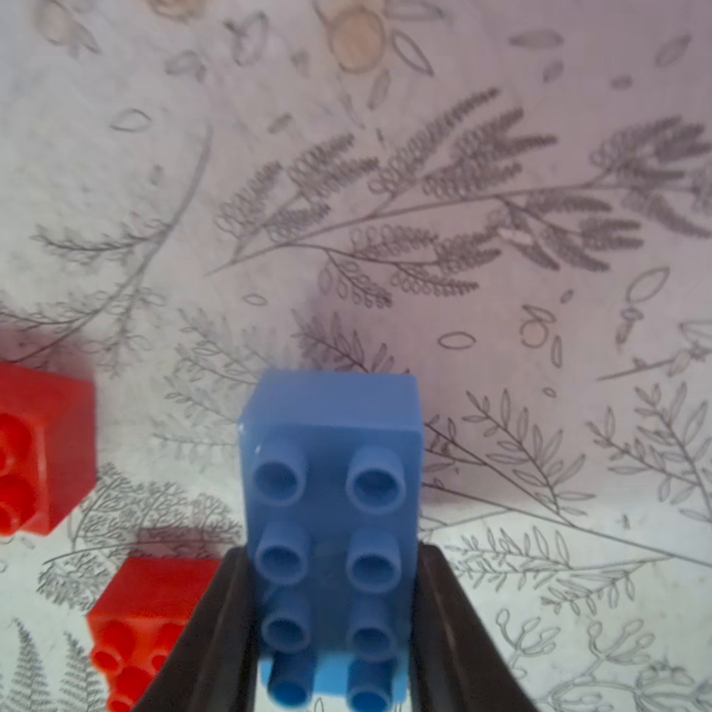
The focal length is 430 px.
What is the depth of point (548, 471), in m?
0.103
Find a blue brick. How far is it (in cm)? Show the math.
Location: (331, 429)
Endpoints: (248, 540), (417, 546)
Apparent size = √((417 - 248)² + (546 - 540)²) = 169 px
Actual size ≈ 3.2 cm
Distance = focal length × actual size / apparent size = 430 × 3.2 / 169 = 8.1 cm
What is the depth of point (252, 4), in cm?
8.3
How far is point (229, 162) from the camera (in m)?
0.093
